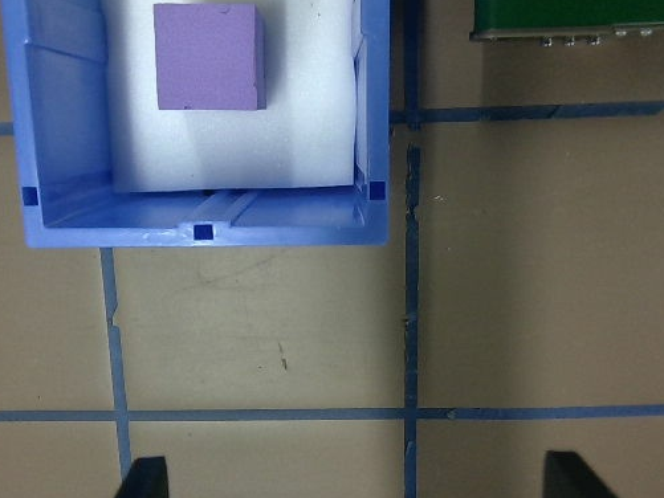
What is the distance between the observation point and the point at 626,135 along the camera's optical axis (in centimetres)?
45.6

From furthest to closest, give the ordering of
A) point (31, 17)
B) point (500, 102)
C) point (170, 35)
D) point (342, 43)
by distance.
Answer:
point (500, 102), point (342, 43), point (170, 35), point (31, 17)

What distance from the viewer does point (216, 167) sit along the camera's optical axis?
43.4 cm

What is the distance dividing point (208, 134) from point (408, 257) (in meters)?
0.177

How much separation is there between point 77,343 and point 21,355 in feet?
0.163

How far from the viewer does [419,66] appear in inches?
17.58

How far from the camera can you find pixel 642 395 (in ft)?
1.640

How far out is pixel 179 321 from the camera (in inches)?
19.37

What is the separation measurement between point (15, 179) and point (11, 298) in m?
0.098

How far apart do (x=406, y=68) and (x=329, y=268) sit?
16.0cm

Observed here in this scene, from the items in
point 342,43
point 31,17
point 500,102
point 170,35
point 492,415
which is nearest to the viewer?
point 31,17

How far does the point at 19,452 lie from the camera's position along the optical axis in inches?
20.47

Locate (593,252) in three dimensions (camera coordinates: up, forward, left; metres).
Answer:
(-0.003, 0.475, -0.198)

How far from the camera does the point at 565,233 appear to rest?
47.2 cm

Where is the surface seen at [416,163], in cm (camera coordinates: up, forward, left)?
(6.4, 46.2, -6.3)

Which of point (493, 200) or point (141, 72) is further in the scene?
point (493, 200)

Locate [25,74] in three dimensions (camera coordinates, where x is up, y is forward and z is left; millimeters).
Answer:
(94, 322, 164)

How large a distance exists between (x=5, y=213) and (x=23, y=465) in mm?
222

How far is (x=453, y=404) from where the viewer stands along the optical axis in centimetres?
50.4

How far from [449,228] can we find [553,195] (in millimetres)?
79

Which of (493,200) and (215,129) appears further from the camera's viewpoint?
(493,200)

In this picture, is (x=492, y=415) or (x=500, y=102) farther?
(x=492, y=415)

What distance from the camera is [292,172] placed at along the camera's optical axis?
17.10 inches
